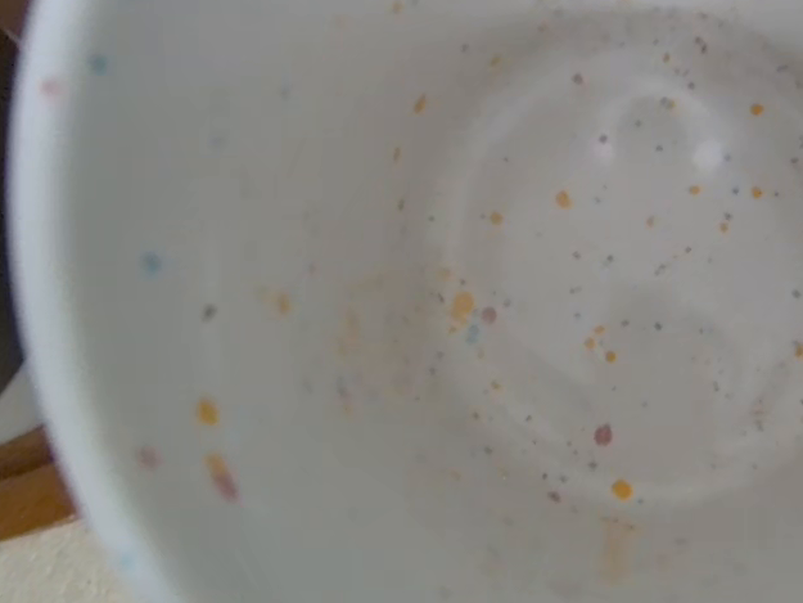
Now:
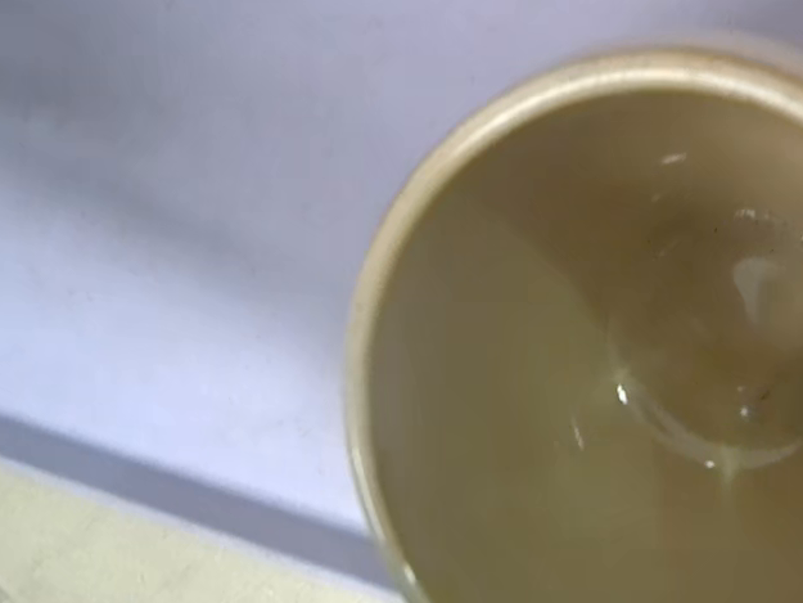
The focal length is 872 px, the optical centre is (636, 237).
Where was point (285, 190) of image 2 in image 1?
out of view
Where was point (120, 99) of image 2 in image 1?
out of view
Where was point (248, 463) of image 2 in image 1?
out of view
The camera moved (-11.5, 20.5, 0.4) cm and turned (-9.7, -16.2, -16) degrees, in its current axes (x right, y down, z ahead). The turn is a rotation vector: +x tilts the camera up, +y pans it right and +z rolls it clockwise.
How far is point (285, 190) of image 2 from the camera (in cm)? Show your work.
In image 1: out of view, so can't triangulate
Depth by eye ≈ 22.0 cm
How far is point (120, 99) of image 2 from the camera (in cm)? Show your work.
In image 1: out of view, so can't triangulate
Depth by eye ≈ 23.1 cm
